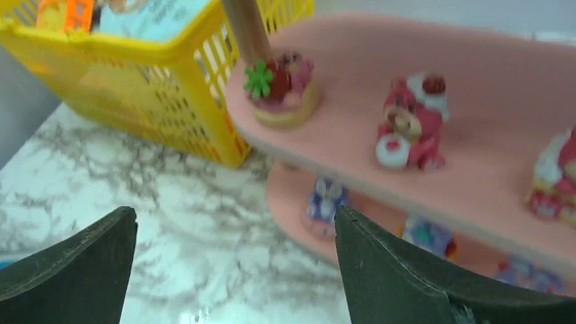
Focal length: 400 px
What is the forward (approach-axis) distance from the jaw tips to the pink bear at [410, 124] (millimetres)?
92 millimeters
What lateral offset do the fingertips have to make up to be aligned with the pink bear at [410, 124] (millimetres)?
Right: 103 millimeters
